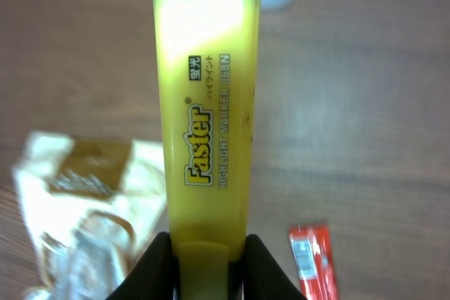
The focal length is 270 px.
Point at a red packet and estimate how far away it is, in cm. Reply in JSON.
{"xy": [308, 237], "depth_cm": 23.5}
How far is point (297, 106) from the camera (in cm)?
23.6
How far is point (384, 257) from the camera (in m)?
0.226
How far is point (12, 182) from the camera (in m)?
0.290
